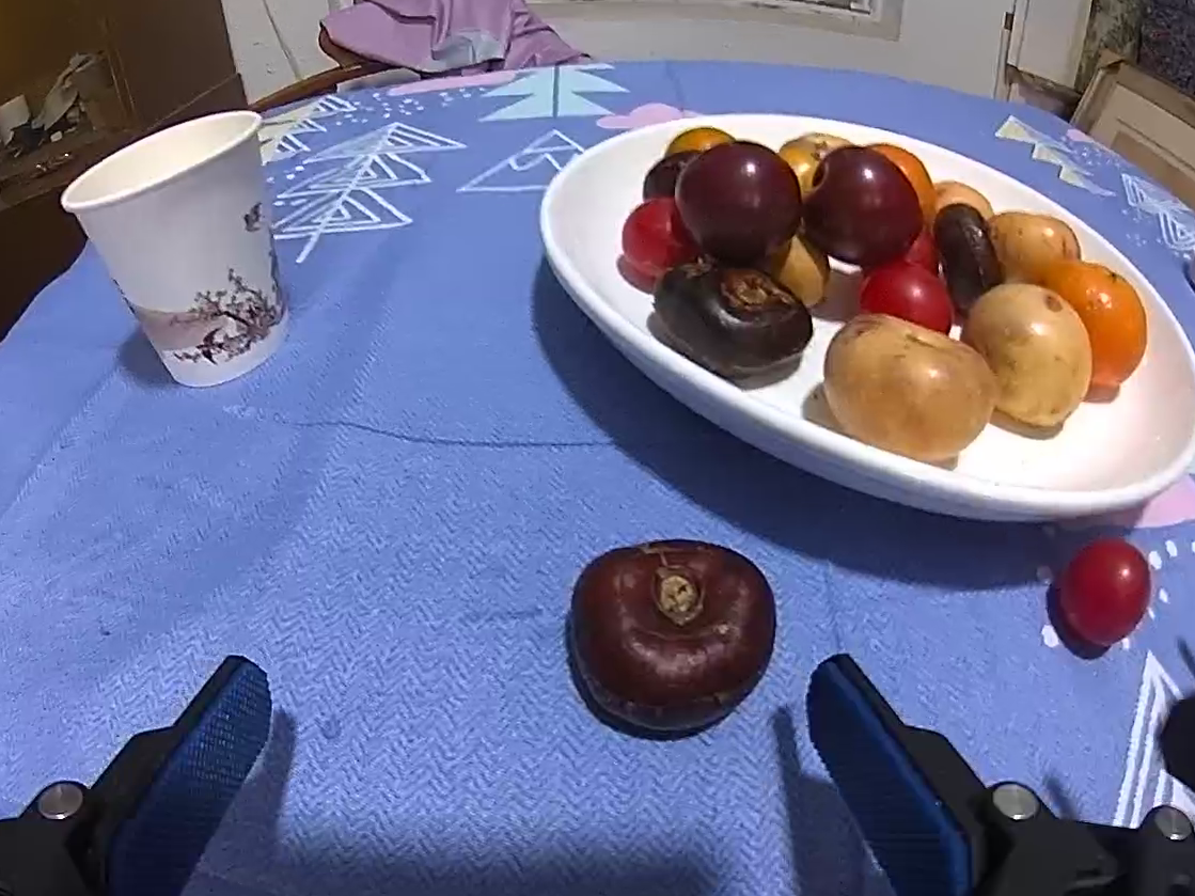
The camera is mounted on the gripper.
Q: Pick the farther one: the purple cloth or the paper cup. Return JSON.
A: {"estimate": "purple cloth"}
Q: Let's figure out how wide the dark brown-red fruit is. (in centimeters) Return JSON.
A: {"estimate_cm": 4.1}
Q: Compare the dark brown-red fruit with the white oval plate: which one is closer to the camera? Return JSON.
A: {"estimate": "dark brown-red fruit"}
